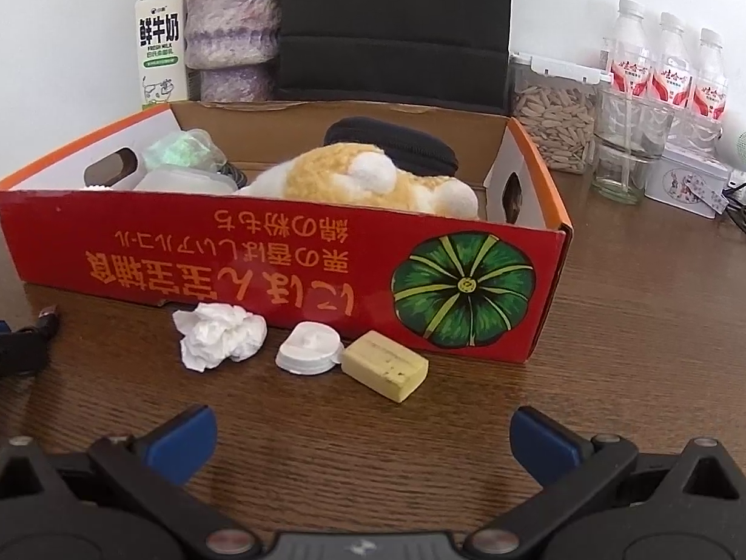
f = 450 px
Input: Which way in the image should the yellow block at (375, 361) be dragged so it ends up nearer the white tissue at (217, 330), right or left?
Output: left
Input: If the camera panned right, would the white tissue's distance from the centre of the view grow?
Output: yes
